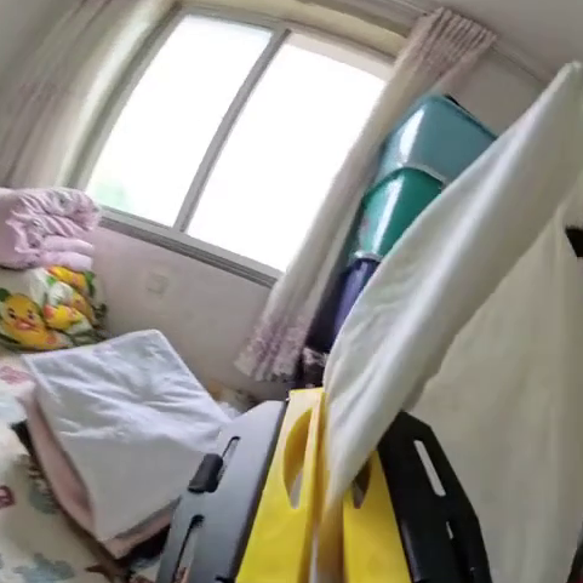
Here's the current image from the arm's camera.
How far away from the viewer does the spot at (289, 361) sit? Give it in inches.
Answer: 53.9 inches
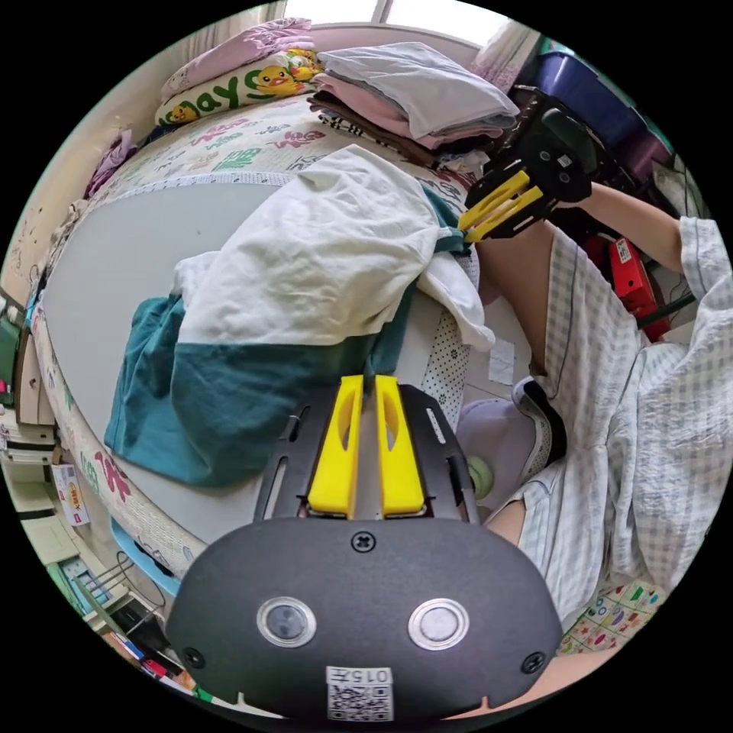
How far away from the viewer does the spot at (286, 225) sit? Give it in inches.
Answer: 5.5 inches
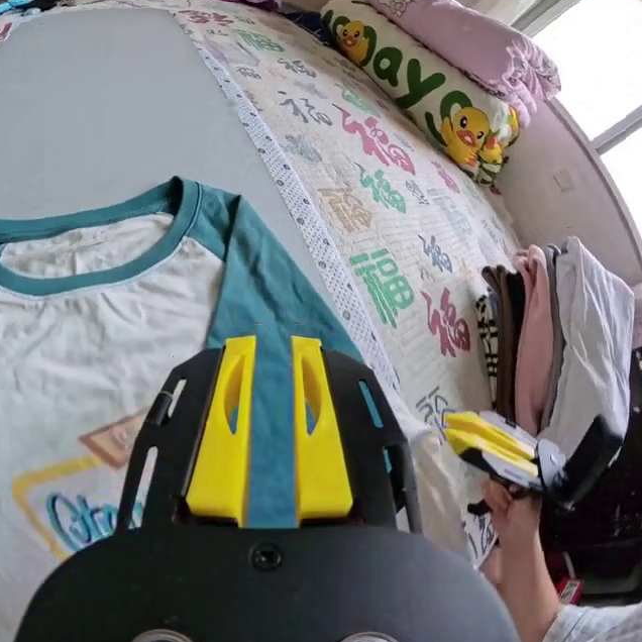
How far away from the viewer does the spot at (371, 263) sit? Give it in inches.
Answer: 15.0 inches
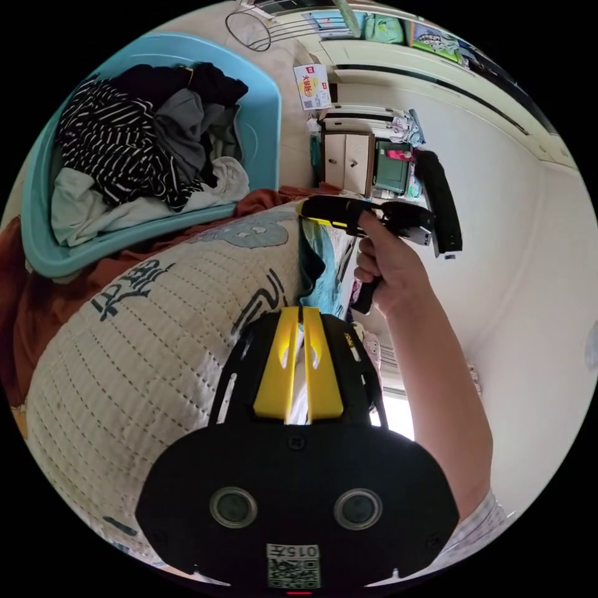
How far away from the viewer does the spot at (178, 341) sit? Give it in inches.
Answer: 3.2 inches
